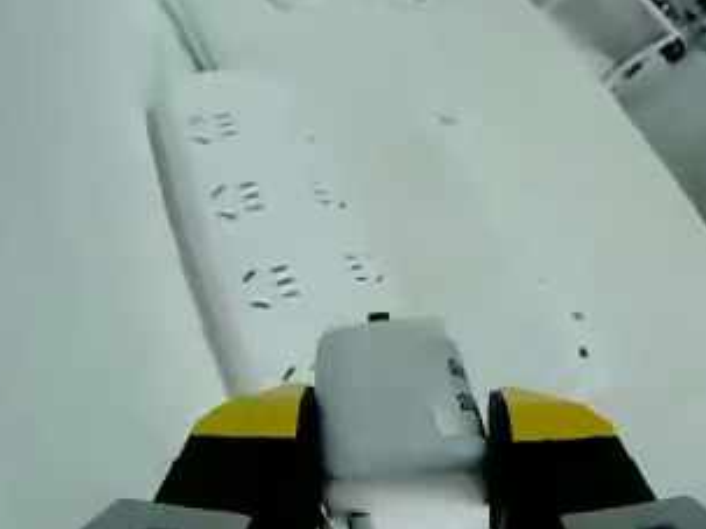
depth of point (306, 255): 22.8 cm.
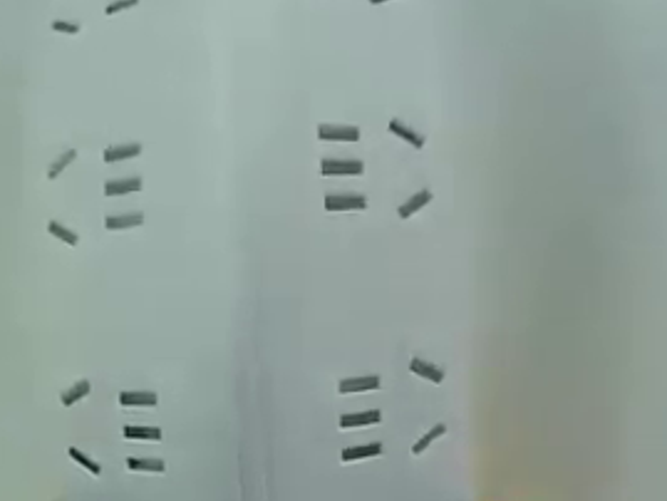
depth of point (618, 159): 14.0 cm.
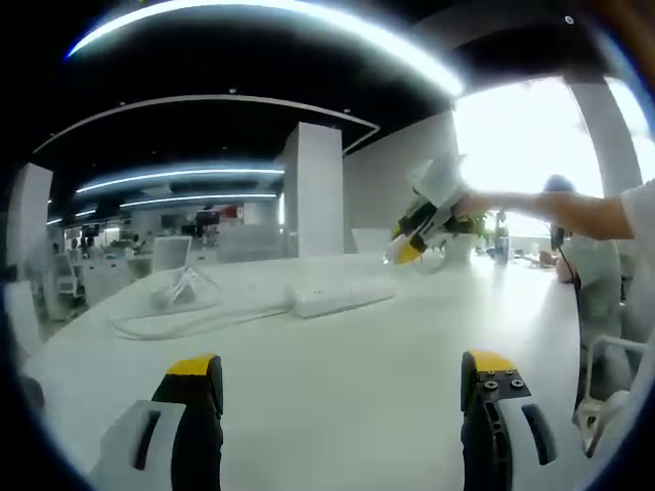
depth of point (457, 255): 90.4 cm.
